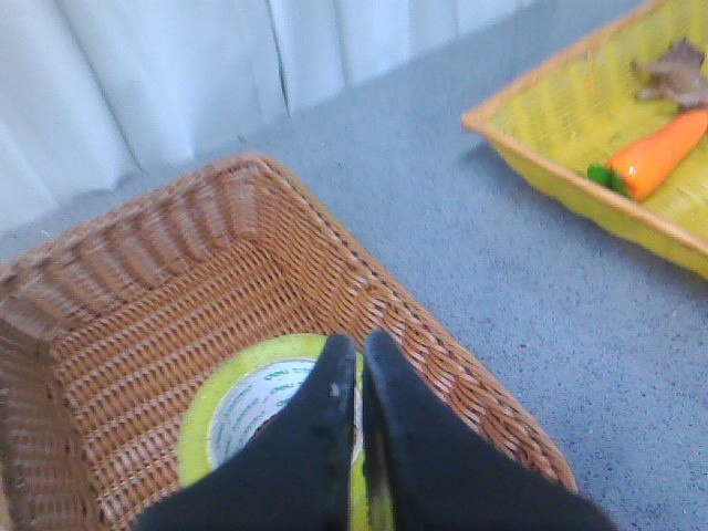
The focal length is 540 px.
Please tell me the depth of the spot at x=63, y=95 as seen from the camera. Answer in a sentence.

The depth of the spot at x=63, y=95 is 46 cm.

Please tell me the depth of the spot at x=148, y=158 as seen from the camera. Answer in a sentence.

The depth of the spot at x=148, y=158 is 55 cm.

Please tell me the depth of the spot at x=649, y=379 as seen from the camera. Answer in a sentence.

The depth of the spot at x=649, y=379 is 34 cm.

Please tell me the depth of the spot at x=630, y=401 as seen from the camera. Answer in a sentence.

The depth of the spot at x=630, y=401 is 33 cm.

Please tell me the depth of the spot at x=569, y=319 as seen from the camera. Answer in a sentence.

The depth of the spot at x=569, y=319 is 38 cm.

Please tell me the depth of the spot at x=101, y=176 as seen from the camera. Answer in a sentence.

The depth of the spot at x=101, y=176 is 53 cm.

